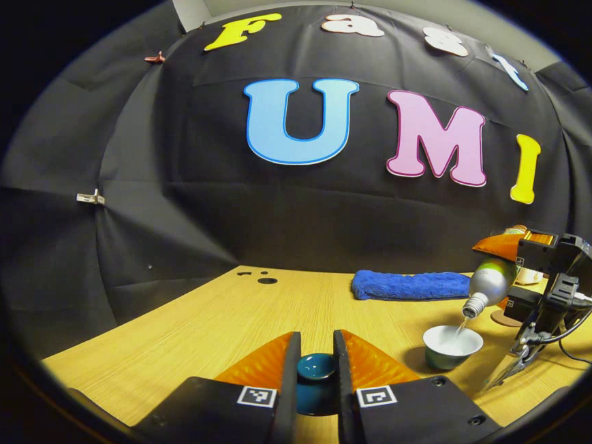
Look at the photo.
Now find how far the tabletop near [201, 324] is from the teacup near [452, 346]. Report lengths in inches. 14.7 inches
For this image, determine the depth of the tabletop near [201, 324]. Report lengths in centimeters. 30.2 centimeters
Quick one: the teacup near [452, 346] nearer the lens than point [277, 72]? yes
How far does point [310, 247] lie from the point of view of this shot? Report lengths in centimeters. 67.1 centimeters
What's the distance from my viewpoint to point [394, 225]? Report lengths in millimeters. 616 millimeters
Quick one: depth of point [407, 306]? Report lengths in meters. 0.408 meters
